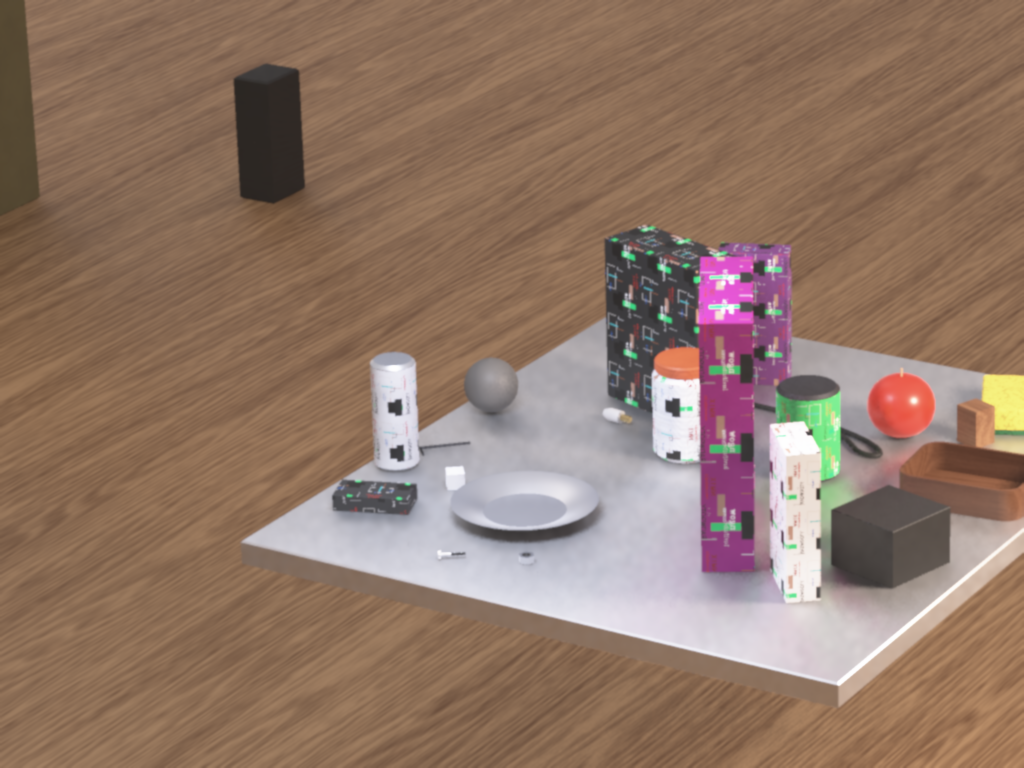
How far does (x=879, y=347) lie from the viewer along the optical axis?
6979mm

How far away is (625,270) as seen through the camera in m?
4.771

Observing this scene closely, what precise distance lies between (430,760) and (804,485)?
1445 mm

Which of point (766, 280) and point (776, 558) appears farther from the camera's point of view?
point (766, 280)

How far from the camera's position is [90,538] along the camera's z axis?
6304mm

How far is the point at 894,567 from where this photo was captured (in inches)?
169.57

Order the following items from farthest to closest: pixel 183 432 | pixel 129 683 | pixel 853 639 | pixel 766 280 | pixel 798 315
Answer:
pixel 798 315 > pixel 183 432 > pixel 129 683 > pixel 766 280 > pixel 853 639

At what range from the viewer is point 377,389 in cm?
462.4

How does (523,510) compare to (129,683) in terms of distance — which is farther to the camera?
(129,683)

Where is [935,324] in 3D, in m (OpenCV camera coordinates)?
(0.759, -0.107, 7.076)

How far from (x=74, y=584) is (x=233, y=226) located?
5.448ft

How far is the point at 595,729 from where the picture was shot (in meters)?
5.628

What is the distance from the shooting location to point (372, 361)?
4629 mm

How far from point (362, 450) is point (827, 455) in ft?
6.961

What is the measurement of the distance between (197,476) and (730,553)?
7.537ft

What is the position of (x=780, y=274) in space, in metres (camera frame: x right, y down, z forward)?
(0.328, -0.134, 4.820)

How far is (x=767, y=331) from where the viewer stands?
191.00 inches
